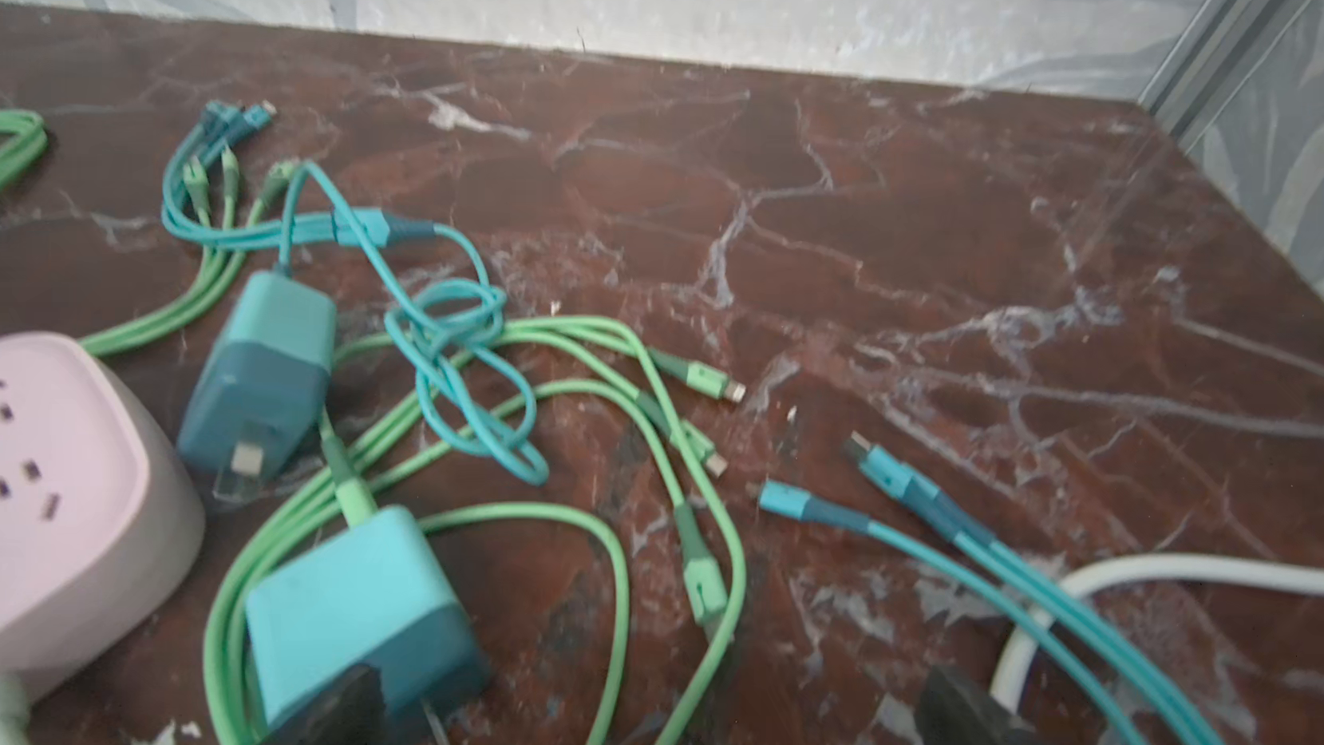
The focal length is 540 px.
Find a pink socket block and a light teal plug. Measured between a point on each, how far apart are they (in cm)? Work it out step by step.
Pink socket block: at (23, 479), depth ≈ 13.6 cm
Light teal plug: at (362, 611), depth ≈ 12.5 cm
Difference across the image ≈ 9.6 cm
Depth difference = 13.6 - 12.5 = 1.1 cm
Total distance = sqrt(difference across the image^2 + depth difference^2) = sqrt(9.6^2 + 1.1^2) = 9.7 cm
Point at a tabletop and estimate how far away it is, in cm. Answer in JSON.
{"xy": [977, 271], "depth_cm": 24.8}
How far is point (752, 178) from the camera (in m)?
0.289
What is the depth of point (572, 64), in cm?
36.5
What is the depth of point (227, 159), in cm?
26.7
